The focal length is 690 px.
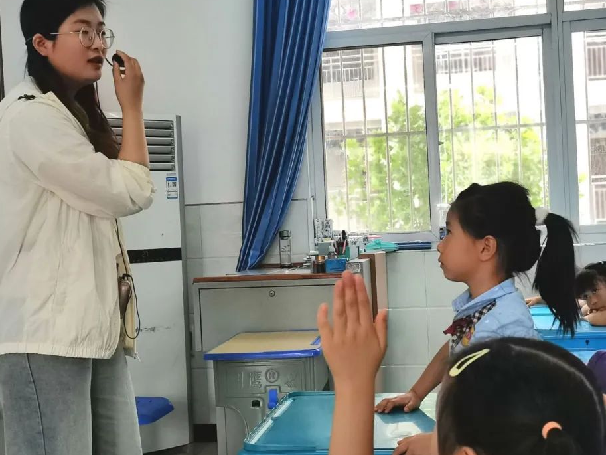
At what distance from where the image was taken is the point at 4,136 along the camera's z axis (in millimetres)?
1429

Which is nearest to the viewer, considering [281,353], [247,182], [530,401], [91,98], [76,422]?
[530,401]

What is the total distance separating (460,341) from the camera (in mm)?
1703

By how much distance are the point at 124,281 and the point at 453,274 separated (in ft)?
2.77

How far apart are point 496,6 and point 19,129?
131 inches

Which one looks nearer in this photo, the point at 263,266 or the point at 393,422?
the point at 393,422

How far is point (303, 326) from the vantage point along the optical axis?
3254 mm

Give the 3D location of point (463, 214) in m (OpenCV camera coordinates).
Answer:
(0.43, -0.03, 1.86)

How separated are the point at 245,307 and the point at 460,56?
2018mm

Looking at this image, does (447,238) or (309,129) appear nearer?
(447,238)

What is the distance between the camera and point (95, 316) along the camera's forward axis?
1.42 metres

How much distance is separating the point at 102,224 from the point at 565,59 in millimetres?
3289

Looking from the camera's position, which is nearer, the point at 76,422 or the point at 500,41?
the point at 76,422

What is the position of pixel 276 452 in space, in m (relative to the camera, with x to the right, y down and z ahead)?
(-0.05, 0.43, 1.34)

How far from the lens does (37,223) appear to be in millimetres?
1430

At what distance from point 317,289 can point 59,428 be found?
6.35 feet

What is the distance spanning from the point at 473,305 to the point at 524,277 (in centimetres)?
230

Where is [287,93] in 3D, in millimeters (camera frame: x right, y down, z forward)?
(-86, -752, 3892)

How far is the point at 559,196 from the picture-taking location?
403 cm

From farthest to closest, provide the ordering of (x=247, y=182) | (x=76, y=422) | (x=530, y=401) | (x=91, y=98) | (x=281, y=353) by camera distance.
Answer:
1. (x=247, y=182)
2. (x=281, y=353)
3. (x=91, y=98)
4. (x=76, y=422)
5. (x=530, y=401)

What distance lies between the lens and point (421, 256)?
396 centimetres

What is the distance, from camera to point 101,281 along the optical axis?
1.48 meters

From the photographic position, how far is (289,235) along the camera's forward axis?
385cm
